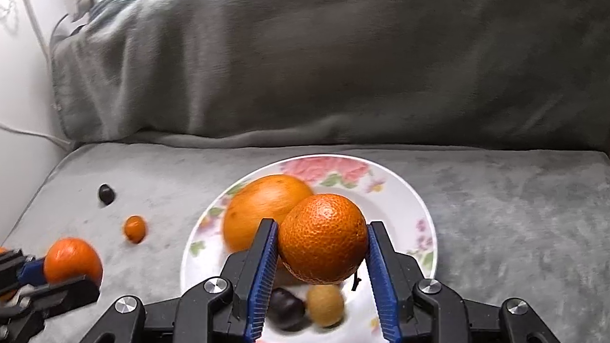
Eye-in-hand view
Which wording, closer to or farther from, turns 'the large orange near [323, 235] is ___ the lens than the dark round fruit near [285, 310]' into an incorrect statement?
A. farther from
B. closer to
A
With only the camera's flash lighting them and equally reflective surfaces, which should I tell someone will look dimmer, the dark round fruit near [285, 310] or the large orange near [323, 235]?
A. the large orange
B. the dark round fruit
B
